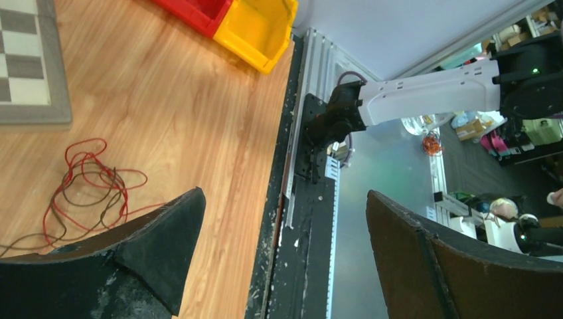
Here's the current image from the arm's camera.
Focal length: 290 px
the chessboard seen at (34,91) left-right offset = 0.293 metres to the left
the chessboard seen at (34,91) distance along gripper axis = 0.190 metres
